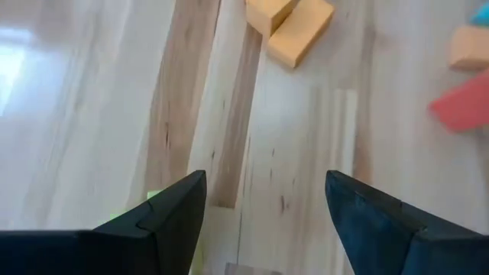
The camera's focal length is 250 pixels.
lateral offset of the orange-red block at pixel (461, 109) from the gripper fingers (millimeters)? right 147 mm
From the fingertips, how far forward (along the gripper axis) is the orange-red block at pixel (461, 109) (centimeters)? about 8.0 cm
